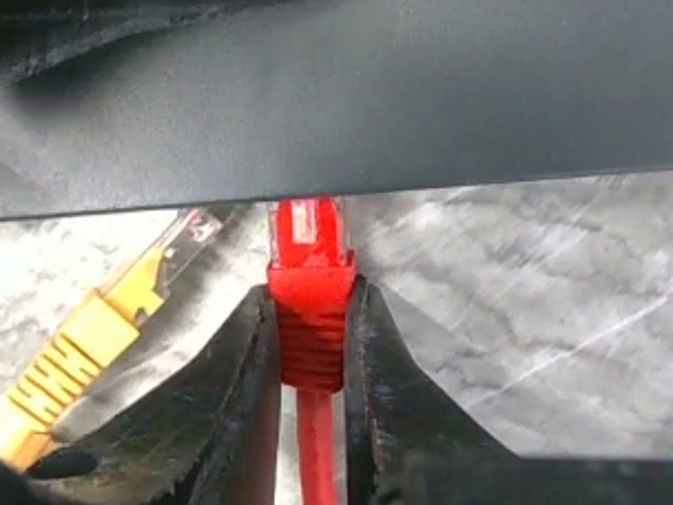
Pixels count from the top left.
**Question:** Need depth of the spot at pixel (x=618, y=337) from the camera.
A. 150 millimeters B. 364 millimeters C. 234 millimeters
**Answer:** A

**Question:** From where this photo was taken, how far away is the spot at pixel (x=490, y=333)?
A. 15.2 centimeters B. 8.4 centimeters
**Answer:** A

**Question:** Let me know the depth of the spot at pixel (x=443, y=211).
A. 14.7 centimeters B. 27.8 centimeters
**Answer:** A

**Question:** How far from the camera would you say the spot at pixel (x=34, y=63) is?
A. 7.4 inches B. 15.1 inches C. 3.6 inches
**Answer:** C

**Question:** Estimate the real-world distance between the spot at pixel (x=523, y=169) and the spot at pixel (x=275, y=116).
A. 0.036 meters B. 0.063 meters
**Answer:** A

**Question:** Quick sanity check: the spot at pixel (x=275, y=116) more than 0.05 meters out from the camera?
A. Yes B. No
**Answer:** A

